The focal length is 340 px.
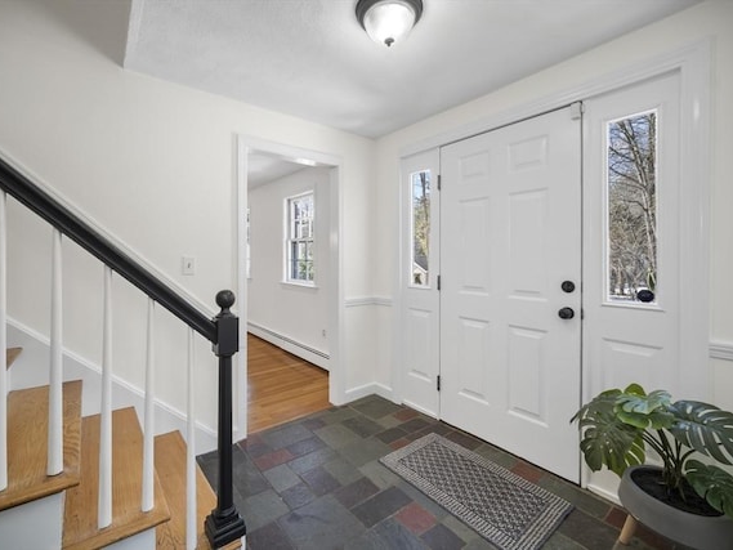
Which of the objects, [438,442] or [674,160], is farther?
[438,442]

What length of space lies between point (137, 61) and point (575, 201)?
99.8 inches

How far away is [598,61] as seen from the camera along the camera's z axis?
6.09 ft

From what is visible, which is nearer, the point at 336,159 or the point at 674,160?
the point at 674,160

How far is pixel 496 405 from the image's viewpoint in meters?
2.33

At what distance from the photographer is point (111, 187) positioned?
1887 mm

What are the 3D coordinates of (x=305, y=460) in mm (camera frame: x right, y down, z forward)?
(-382, 1158, 2137)

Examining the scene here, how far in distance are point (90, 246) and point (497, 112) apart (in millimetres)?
2313

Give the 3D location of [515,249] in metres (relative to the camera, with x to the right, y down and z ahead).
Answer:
(0.93, -0.16, 2.20)

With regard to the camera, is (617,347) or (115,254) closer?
(115,254)

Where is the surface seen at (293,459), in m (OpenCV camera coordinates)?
(-0.47, 1.16, 2.15)

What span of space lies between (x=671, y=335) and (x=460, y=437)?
4.57ft

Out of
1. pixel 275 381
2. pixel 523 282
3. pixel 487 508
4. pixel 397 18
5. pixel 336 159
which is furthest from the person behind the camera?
pixel 275 381

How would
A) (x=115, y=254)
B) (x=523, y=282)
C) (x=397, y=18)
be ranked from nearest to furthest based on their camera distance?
(x=115, y=254)
(x=397, y=18)
(x=523, y=282)

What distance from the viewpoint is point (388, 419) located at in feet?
8.89

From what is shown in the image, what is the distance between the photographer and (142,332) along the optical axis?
197cm

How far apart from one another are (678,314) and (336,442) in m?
2.03

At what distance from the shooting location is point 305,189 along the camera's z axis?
13.9ft

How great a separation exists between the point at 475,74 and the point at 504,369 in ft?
6.04

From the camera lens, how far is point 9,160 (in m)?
1.49

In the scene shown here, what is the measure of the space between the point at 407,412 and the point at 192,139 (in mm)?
2546

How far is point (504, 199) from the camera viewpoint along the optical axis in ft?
7.36

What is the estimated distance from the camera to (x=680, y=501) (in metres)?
1.37
